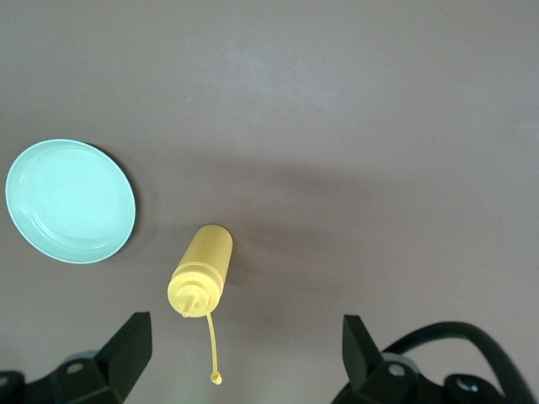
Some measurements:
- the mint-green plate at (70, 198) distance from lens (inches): 20
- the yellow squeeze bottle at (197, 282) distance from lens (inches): 15
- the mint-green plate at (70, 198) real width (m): 0.20
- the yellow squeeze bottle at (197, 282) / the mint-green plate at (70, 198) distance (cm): 29
